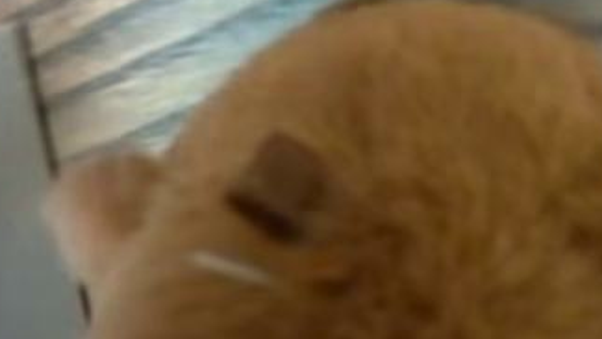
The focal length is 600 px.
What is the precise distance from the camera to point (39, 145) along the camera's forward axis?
11.9 cm

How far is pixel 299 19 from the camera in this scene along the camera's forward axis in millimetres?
105

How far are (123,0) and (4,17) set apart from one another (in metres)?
0.024

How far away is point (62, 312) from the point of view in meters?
0.121

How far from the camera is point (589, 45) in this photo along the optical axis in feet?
0.314

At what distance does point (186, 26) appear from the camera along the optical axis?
0.357ft

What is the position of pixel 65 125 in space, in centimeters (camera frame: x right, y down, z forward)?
(-4.4, -0.8, 11.9)

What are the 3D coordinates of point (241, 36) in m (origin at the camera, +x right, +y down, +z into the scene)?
(-0.010, -0.023, 0.107)

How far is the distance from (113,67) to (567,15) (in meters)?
0.080

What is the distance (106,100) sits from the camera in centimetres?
11.6

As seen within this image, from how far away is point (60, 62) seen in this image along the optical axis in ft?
0.379

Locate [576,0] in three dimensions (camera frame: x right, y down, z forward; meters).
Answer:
(0.045, -0.027, 0.094)

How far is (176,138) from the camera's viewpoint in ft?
0.342

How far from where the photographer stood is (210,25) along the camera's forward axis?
108mm
